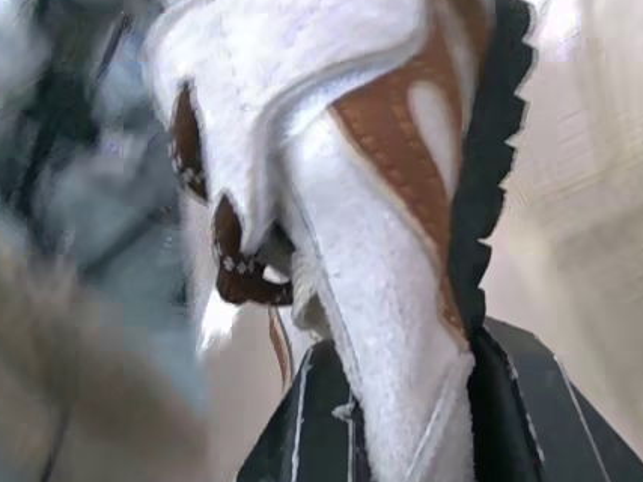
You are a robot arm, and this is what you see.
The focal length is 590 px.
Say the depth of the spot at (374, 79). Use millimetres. Approximately 73 mm
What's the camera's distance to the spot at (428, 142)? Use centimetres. Approximately 7.2 cm
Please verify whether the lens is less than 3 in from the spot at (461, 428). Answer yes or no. Yes
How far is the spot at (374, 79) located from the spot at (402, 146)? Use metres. Approximately 0.010 m
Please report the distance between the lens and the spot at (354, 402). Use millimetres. Approximately 63 mm
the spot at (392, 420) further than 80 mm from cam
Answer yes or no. No
